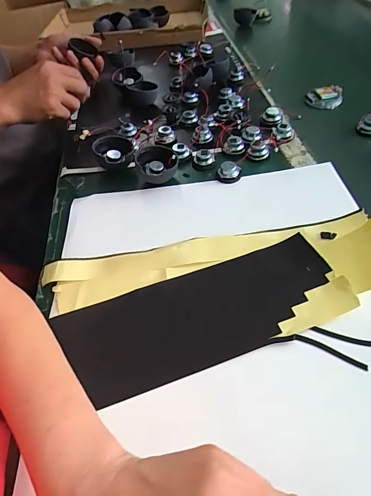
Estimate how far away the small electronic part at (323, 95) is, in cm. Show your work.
Opposite edges: (304, 97), (343, 97)
True size ≈ 7.2 cm
Apparent size = 343 - 304 = 39 px
Focal length ≈ 340 px
Distance from the camera = focal length · true size / apparent size = 340 · 7.2 / 39 = 62.8 cm
